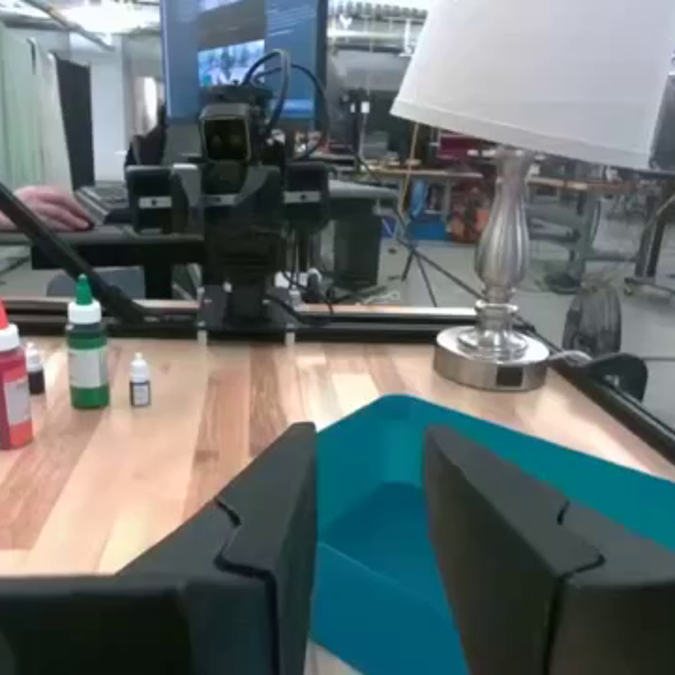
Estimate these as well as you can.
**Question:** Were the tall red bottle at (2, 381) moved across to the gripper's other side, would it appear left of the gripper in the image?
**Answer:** No.

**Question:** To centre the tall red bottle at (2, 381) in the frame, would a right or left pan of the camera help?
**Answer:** Left.

